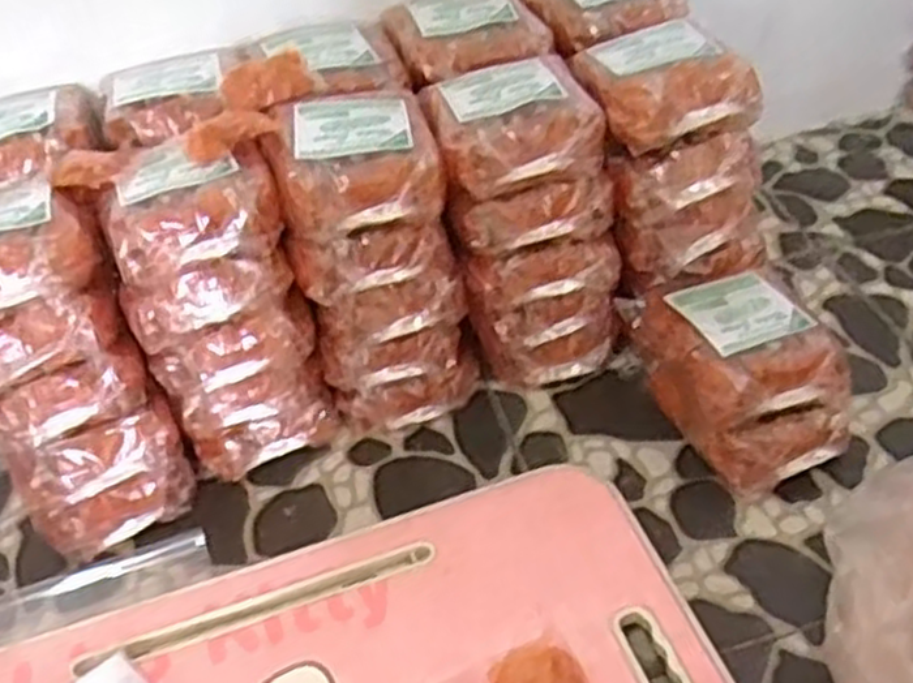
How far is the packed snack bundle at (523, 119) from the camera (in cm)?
80.7
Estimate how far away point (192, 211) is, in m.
0.729
